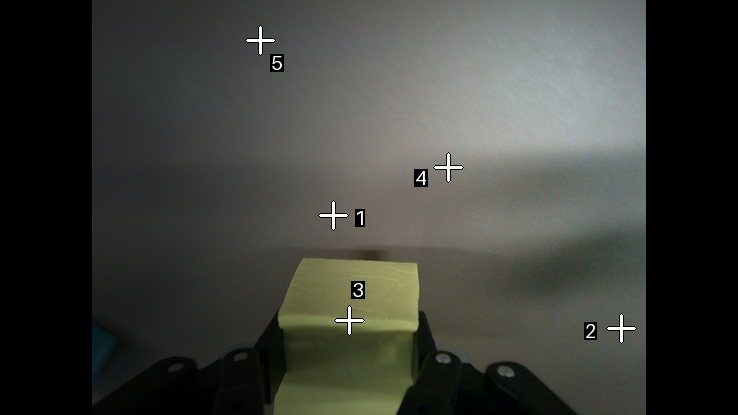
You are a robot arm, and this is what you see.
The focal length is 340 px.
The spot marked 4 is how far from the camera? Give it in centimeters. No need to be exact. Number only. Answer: 22
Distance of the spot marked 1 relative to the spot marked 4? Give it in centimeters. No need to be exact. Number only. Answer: 8
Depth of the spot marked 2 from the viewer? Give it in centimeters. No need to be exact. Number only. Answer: 24
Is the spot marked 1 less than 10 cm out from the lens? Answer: nope
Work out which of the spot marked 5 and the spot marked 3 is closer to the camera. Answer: spot marked 3
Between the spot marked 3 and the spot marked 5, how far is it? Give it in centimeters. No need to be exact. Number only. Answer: 17
